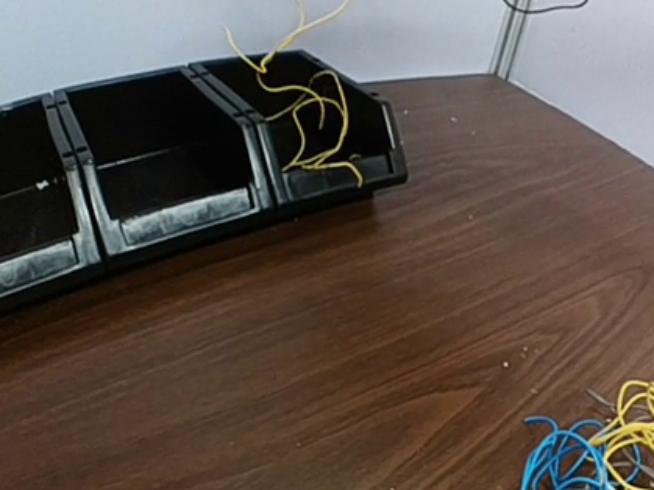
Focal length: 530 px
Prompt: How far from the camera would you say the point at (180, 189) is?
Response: approx. 422 millimetres

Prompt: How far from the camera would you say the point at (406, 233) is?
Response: approx. 407 millimetres

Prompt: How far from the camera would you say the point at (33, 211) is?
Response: approx. 383 millimetres

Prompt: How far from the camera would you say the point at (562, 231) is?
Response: approx. 437 millimetres

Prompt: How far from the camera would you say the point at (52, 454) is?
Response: approx. 231 millimetres

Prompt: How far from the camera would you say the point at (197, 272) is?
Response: approx. 349 millimetres

